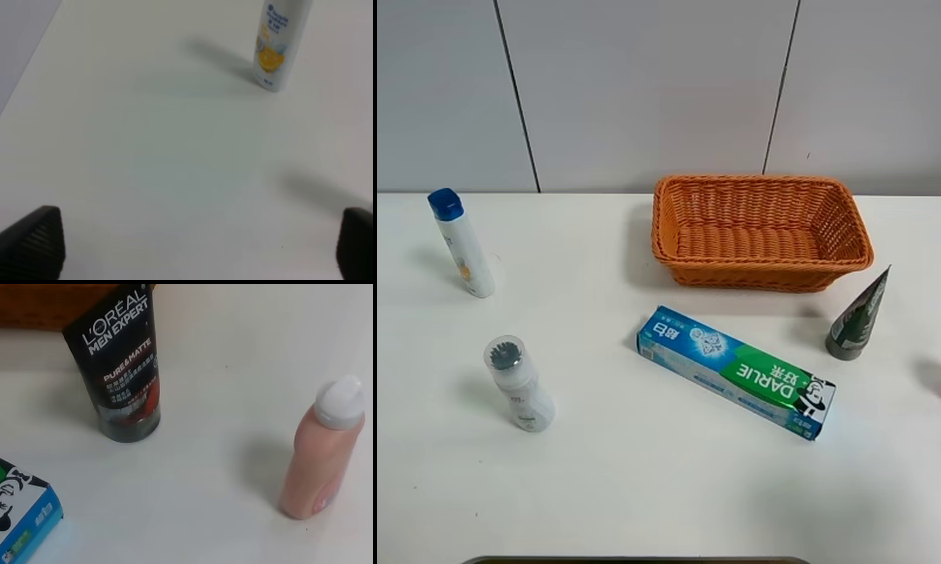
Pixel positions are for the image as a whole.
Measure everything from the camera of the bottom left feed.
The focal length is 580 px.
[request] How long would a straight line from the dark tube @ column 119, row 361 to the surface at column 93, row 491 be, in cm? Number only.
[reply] 10.0
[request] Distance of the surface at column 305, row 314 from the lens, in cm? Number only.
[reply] 52.0
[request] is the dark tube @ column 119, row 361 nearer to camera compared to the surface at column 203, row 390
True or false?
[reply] true
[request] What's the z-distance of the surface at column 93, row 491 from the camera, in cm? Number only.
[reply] 41.8
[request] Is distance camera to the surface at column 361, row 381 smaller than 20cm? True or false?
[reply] false
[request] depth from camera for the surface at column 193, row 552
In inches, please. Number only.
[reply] 15.3
